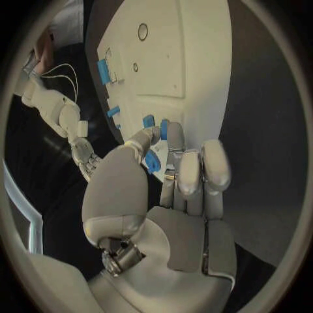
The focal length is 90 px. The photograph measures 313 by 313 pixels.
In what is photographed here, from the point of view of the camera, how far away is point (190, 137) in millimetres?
126

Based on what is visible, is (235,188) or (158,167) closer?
(235,188)

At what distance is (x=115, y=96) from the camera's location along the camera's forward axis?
0.777ft

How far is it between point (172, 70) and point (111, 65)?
6.60 inches

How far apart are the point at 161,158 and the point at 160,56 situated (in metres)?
0.18

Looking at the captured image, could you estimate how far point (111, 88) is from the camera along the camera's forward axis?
243 mm

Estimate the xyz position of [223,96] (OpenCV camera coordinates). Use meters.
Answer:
(0.067, -0.048, 0.069)

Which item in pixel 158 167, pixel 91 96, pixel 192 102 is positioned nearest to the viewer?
pixel 192 102

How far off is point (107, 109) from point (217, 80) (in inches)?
18.90

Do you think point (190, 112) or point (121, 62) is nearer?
point (190, 112)

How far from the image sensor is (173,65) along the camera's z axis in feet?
0.27

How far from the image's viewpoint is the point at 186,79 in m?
0.09

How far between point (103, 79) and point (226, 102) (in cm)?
29.1

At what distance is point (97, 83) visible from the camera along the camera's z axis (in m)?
0.33

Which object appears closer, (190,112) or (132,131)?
(190,112)

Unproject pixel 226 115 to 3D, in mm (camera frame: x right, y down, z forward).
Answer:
(74, -34, 75)

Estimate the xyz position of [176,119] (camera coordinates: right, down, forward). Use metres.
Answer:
(0.028, -0.043, 0.126)

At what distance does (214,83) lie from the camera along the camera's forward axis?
6.9 centimetres

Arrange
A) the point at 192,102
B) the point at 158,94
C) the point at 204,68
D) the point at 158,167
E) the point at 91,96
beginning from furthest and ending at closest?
the point at 91,96, the point at 158,167, the point at 158,94, the point at 192,102, the point at 204,68

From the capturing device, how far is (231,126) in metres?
0.08

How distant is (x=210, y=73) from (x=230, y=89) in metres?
0.02

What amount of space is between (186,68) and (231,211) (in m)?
0.21

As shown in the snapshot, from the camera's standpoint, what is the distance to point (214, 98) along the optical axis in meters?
0.08
